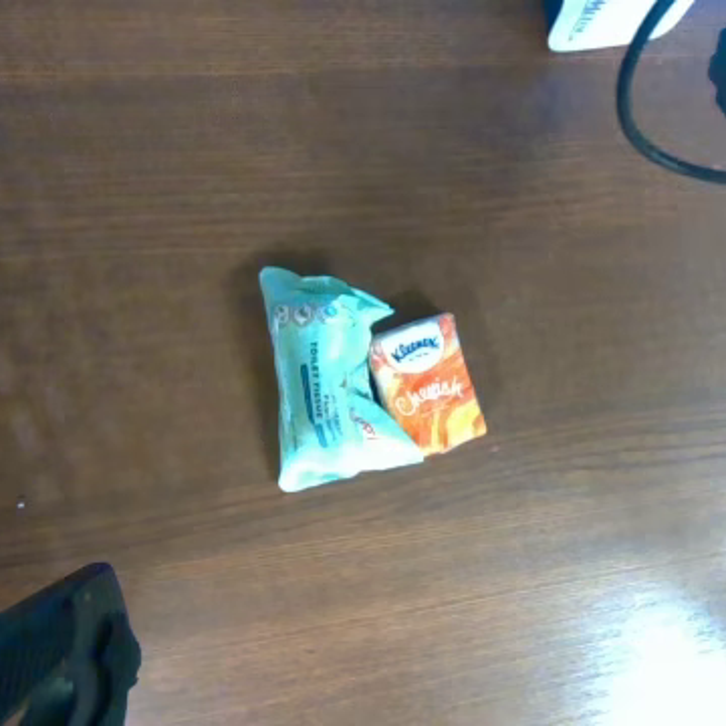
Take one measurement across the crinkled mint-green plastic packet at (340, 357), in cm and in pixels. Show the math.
Physical size ≈ 10.9 cm
Opposite edges: (333, 279), (351, 474)
Size in the image = √((351 - 333)² + (474 - 279)²) = 196 px
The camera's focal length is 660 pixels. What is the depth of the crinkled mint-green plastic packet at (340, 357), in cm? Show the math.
Distance from the camera = focal length × physical size / size in the image = 660 × 10.9 / 196 = 36.7 cm
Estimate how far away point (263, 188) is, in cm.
38.5
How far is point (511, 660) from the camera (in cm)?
42.4
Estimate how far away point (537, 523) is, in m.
0.425
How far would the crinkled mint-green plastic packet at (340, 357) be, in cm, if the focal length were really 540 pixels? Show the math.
Distance from the camera = focal length × physical size / size in the image = 540 × 10.9 / 196 = 30.0 cm
